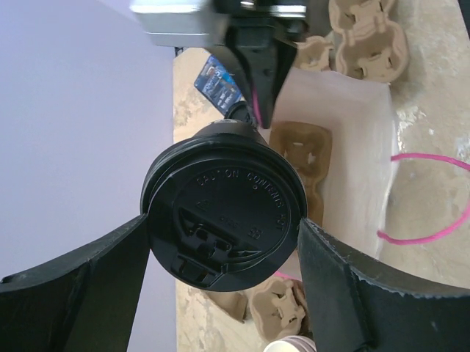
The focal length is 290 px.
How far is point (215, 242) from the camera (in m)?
0.146
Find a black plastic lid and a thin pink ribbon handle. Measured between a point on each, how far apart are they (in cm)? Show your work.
Black plastic lid: at (224, 202), depth ≈ 13.8 cm
Thin pink ribbon handle: at (407, 155), depth ≈ 44.2 cm
Offset across the image ≈ 27.2 cm
Depth offset = 44.2 - 13.8 = 30.4 cm
Distance = √(offset across the image² + depth offset²) = √(27.2² + 30.4²) = 40.8 cm
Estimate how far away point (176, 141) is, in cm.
85.0
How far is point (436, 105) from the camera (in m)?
0.428
